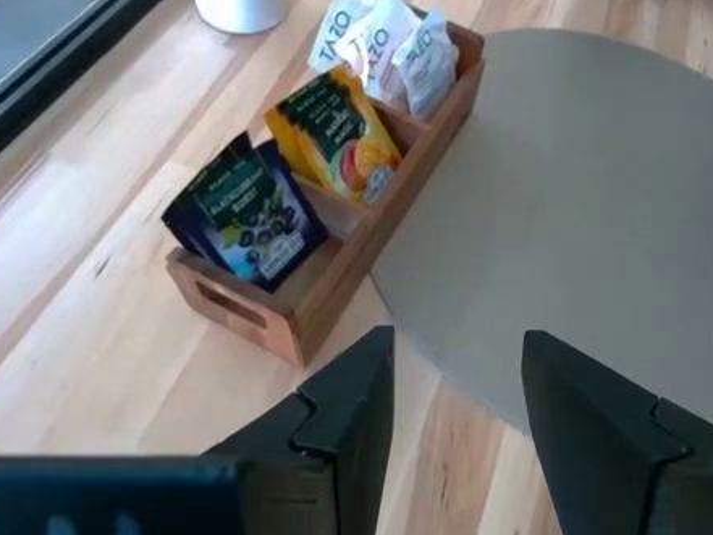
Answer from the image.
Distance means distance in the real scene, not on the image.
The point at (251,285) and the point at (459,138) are 8.4 inches apart.
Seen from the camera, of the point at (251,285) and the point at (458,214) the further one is the point at (458,214).
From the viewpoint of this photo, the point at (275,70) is 16.5 inches away.
